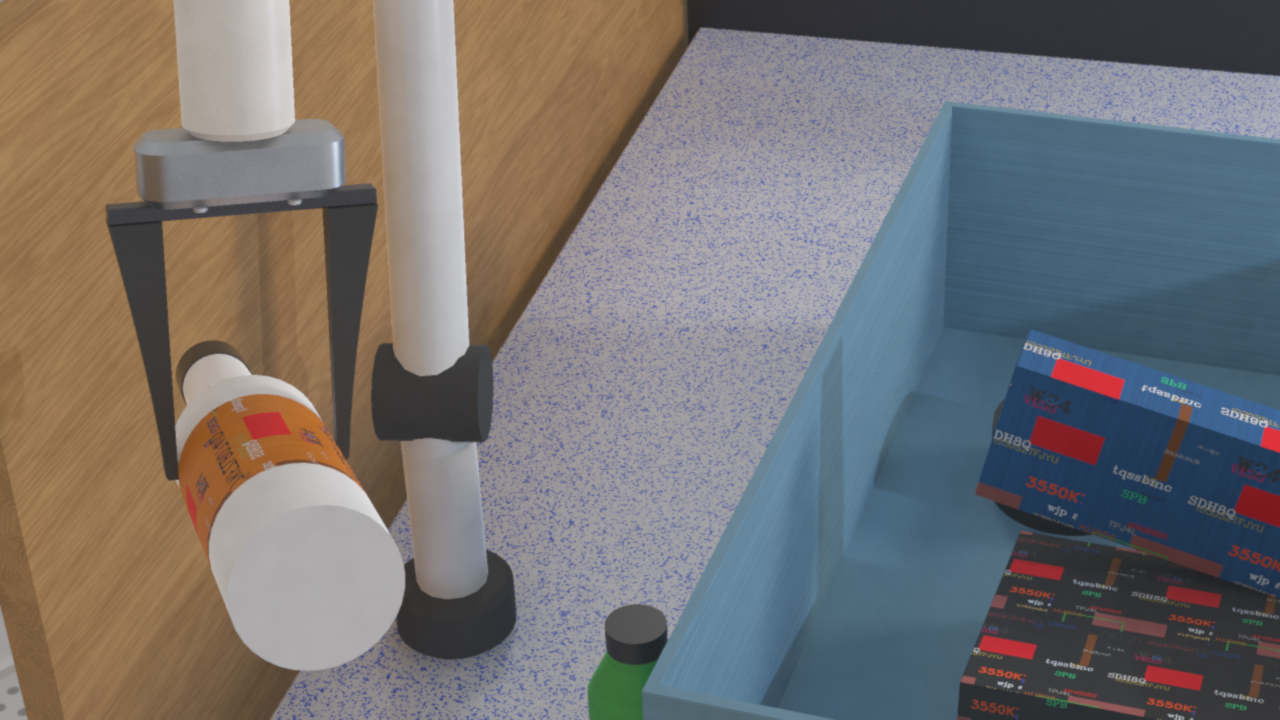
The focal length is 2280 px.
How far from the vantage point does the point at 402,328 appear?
1189 mm

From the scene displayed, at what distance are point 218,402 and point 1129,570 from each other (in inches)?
22.40

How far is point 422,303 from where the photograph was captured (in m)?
1.179

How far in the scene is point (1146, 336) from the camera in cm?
150.1

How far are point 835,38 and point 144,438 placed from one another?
100.3cm

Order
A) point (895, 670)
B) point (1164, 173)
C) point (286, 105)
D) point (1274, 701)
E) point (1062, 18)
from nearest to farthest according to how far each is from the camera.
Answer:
point (286, 105) < point (1274, 701) < point (895, 670) < point (1164, 173) < point (1062, 18)

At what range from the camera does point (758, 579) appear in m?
1.142

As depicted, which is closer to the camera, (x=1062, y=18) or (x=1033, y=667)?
(x=1033, y=667)

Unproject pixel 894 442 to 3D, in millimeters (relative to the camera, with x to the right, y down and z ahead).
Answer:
(161, 52, 1436)

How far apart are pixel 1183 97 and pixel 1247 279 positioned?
41.6cm

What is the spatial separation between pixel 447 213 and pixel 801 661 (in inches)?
12.62

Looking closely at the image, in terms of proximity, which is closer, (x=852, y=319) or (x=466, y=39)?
(x=852, y=319)

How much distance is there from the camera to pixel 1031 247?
1494mm

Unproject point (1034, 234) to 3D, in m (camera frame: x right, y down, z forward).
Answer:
(0.258, -0.082, 1.488)

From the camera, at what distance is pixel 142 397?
1.085m

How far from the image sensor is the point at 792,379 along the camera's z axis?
1.507 m

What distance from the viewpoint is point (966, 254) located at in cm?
151.3
